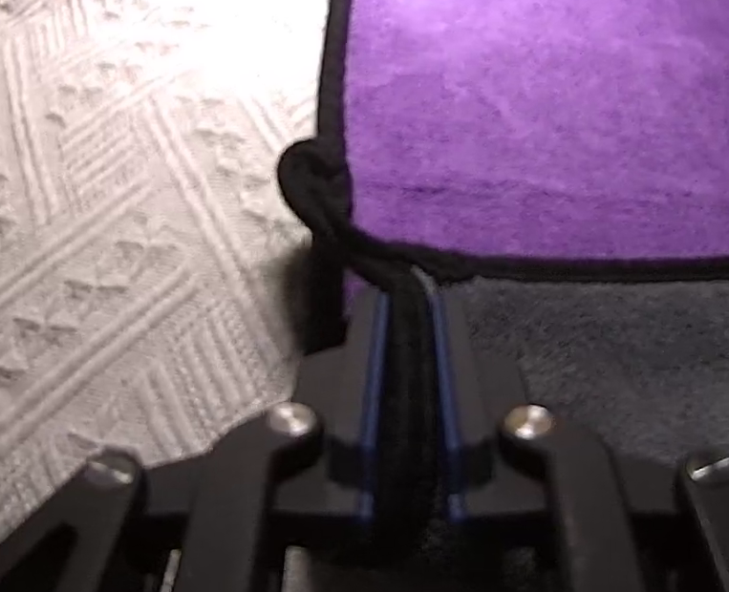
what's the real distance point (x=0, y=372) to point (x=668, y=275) 18.3 cm
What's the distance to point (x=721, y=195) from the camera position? 17.8 cm
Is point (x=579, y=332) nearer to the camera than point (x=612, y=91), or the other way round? point (x=579, y=332)
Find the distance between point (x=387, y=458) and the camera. 10.1 cm
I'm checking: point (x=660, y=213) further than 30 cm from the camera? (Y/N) N
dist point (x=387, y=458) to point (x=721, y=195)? 15.7 cm
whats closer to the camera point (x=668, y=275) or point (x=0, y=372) point (x=0, y=372)
